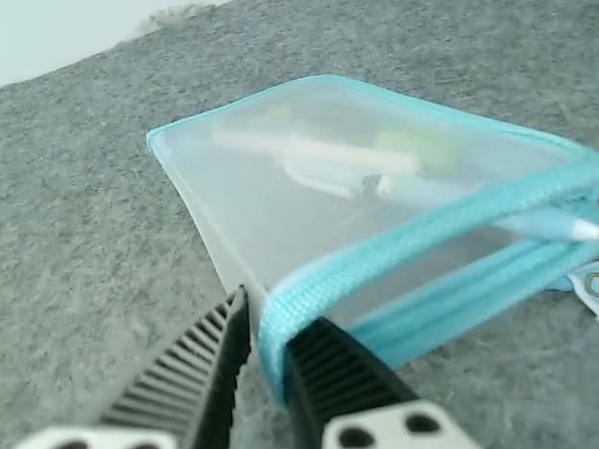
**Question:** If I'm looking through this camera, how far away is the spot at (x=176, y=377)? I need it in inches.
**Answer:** Roughly 3.5 in from the viewpoint.

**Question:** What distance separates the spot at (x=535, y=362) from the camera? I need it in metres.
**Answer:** 0.158 m from the camera.

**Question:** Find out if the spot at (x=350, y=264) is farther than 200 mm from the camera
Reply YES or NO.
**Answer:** NO

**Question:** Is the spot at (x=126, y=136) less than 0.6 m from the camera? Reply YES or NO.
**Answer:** YES

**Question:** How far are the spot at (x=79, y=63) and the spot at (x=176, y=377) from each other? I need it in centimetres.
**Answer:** Close to 34.8 cm.

